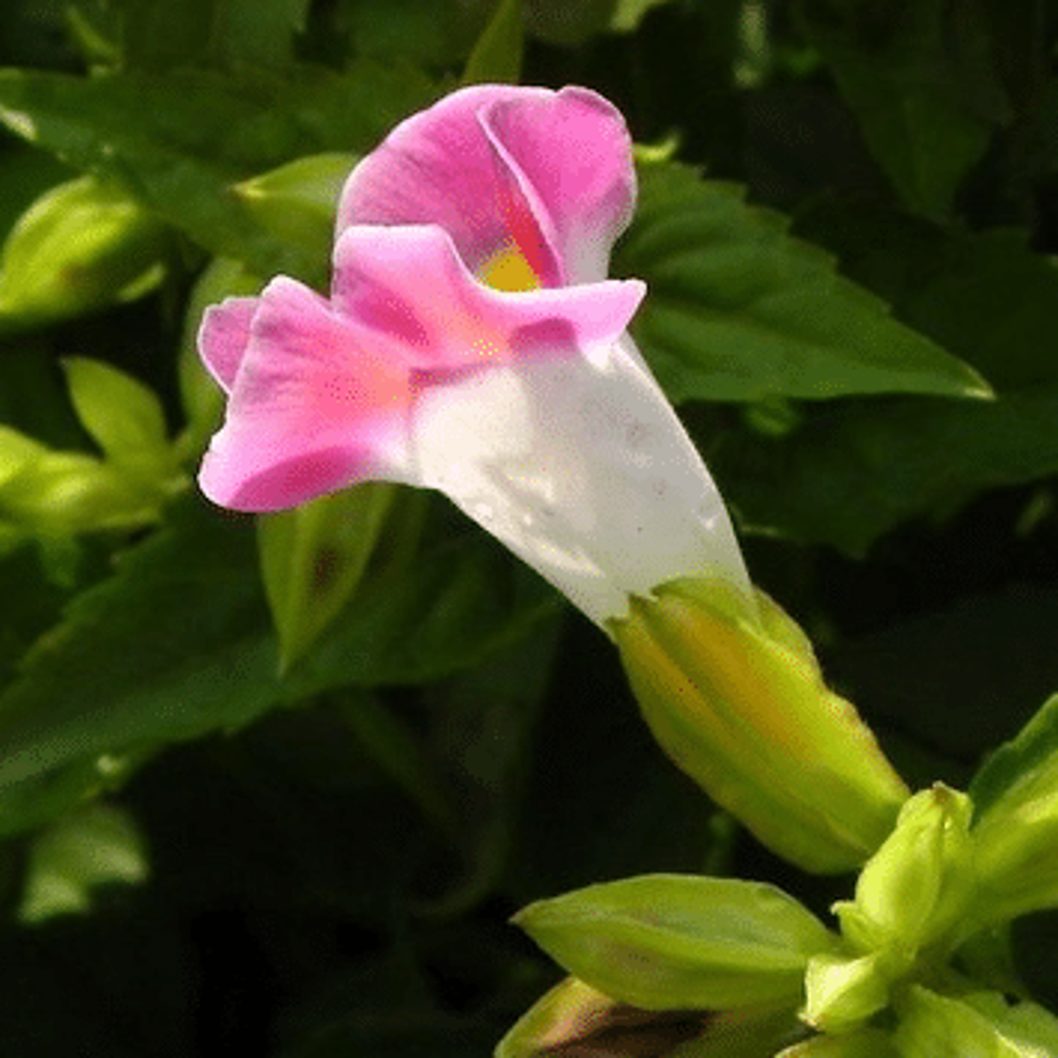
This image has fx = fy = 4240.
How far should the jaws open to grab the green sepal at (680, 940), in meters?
0.006
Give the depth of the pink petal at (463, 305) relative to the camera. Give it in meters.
0.189
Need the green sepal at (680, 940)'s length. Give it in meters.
0.015
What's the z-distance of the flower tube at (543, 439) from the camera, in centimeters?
19.7
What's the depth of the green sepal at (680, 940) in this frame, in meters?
0.193
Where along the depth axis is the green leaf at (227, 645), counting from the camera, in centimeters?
22.9
